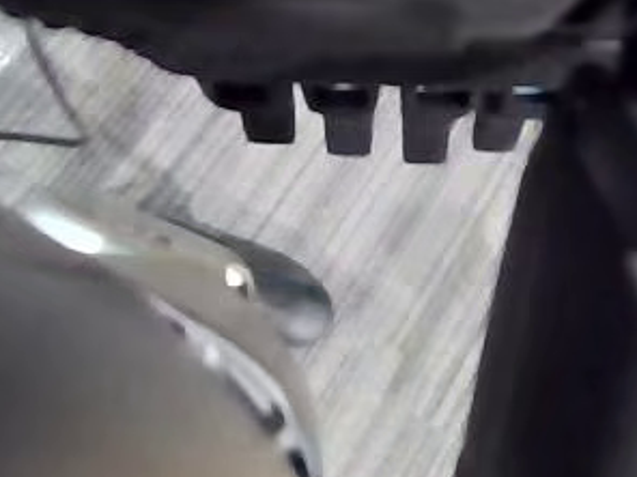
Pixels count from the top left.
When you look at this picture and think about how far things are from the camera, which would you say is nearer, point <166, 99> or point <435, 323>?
Point <166, 99>.

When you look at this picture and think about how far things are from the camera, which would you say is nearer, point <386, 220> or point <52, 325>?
Point <52, 325>.

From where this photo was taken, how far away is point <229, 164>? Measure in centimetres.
About 61.5 cm.

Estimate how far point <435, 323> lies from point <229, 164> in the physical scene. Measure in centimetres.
About 28.0 cm.

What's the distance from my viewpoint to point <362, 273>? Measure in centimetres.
About 66.6 cm.

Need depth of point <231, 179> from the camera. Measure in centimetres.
About 61.7 cm.

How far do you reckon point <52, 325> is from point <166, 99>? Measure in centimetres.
About 50.9 cm.

